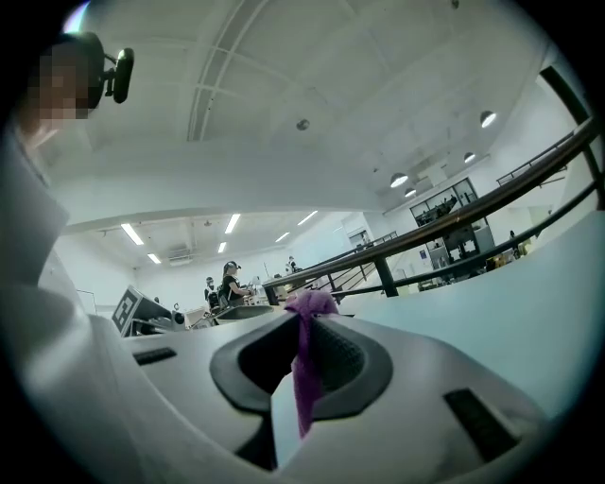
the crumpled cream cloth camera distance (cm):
crumpled cream cloth not found
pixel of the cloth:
(309, 305)
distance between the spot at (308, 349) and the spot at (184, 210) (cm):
202
